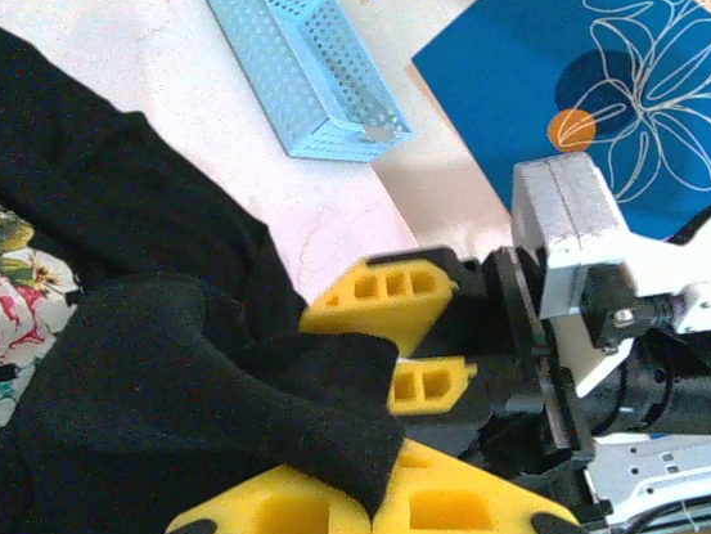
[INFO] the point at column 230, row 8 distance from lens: 64.3 centimeters
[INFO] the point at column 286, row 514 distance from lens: 7.2 centimeters
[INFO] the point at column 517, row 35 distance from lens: 69.2 centimeters
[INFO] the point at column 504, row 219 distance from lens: 75.7 centimeters
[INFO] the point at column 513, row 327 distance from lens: 19.1 centimeters
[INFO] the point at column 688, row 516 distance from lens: 66.7 centimeters
